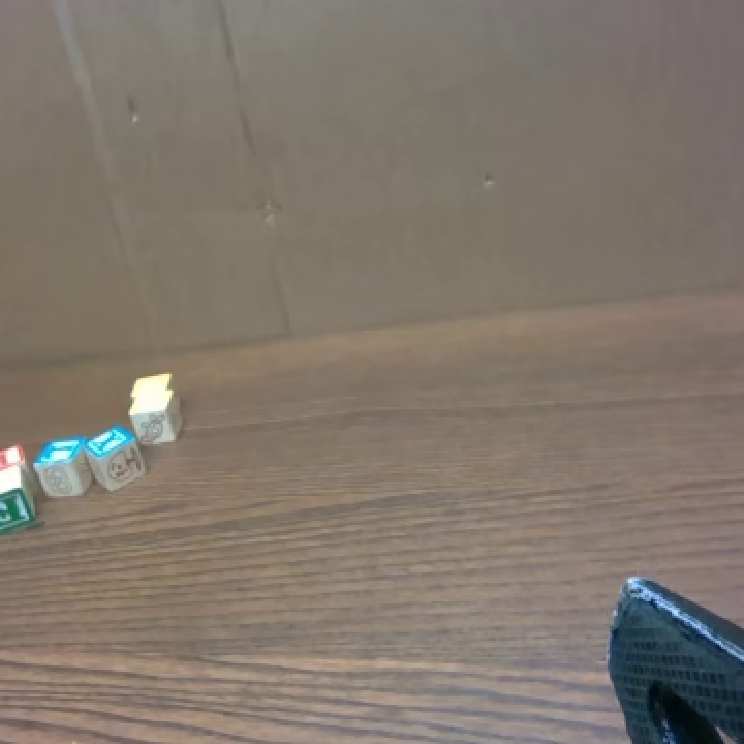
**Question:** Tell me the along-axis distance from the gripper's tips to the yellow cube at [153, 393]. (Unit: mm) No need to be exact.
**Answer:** 401

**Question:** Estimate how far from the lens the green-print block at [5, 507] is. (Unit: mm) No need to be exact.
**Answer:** 451

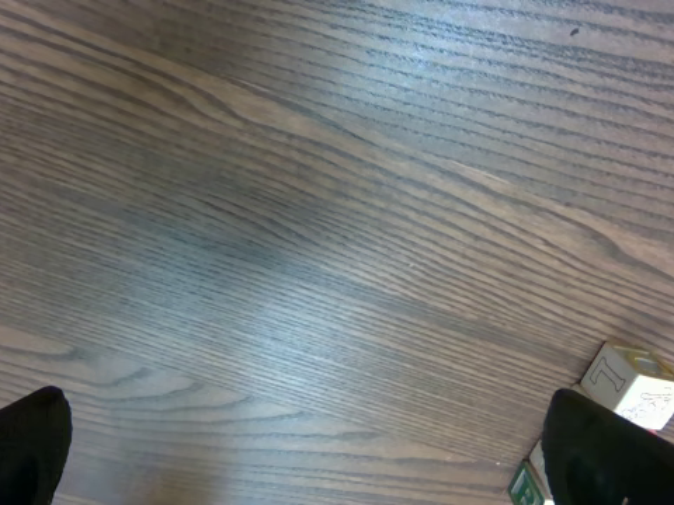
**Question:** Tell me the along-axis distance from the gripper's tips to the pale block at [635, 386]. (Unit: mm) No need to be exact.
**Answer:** 103

